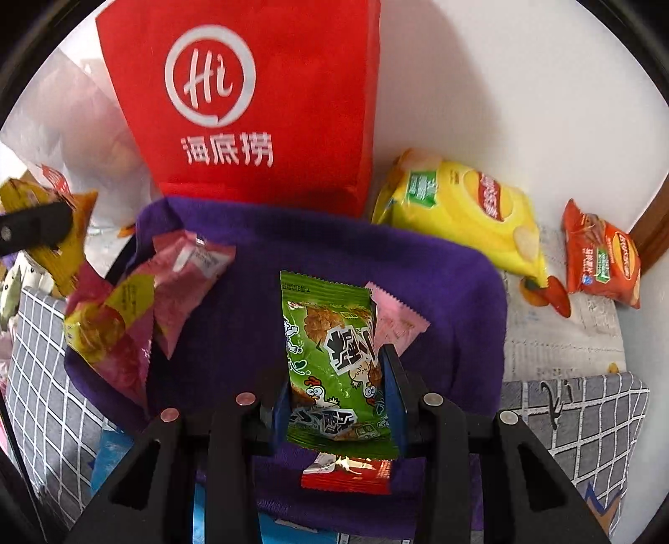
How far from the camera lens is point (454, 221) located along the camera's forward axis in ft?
0.651

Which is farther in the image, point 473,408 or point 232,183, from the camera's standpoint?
point 232,183

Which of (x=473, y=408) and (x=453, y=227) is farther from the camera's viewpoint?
(x=453, y=227)

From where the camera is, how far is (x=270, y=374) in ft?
0.299

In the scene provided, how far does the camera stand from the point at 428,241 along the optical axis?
0.191 metres

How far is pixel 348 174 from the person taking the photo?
171 mm

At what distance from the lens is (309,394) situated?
0.289 ft

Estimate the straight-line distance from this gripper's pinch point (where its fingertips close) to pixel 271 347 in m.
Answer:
0.067

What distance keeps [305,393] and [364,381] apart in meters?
0.023

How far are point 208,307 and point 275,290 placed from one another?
58mm

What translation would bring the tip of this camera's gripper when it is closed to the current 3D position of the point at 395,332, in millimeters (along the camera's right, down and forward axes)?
(36, -5, 39)

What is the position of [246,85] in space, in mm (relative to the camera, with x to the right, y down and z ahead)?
(-60, -129, 122)

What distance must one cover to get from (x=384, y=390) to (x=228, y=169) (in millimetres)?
200

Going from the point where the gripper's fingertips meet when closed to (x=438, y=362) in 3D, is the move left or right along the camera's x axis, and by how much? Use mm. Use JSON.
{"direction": "right", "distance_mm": 68}

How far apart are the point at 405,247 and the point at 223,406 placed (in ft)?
0.547

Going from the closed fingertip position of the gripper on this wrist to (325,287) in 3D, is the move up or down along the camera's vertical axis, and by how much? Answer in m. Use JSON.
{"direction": "up", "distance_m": 0.036}

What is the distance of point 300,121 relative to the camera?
0.465 ft

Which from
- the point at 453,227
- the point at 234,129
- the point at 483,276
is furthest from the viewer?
the point at 453,227

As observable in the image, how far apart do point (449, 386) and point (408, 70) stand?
0.895 feet

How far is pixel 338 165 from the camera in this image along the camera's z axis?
0.547 feet

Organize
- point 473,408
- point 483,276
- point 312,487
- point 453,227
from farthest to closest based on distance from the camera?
point 453,227 > point 483,276 > point 473,408 > point 312,487

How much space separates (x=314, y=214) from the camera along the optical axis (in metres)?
0.202

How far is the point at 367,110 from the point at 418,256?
11.5cm

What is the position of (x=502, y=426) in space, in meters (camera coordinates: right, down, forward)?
(0.050, 0.044, 0.059)

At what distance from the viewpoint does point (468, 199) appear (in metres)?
0.204

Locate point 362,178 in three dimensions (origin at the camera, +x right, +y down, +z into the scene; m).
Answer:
(0.018, -0.083, 0.188)

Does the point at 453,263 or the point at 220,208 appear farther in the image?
the point at 220,208
